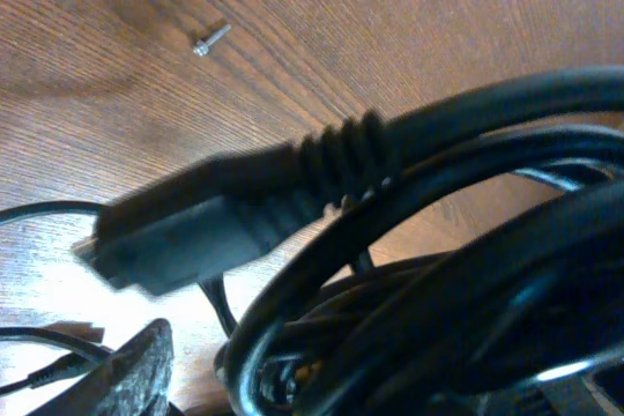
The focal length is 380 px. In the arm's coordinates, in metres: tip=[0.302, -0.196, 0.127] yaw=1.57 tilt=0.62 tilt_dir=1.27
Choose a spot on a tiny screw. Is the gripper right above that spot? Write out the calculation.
Tiny screw: pixel (205, 44)
Where the gripper would land: (109, 138)
Gap right in the image ~ 0.055 m
Gap up in the image ~ 0.040 m
Image right, in the arm's axes = (cos(yaw), sin(yaw)) = (cos(1.57), sin(1.57)) = (0.001, 1.000)
Image up, in the arm's axes = (-sin(yaw), cos(yaw)) = (-1.000, 0.001)
Move = gap right * image right + gap up * image up = 0.055 * (0.001, 1.000) + 0.040 * (-1.000, 0.001) = (-0.040, 0.055) m
Target = tip + move = (0.302, -0.196) + (-0.040, 0.055) = (0.262, -0.141) m
Distance to move = sqrt((-0.040)**2 + 0.055**2) = 0.068 m
Lined up (within 0.02 m)? 0.068 >= 0.02, so no
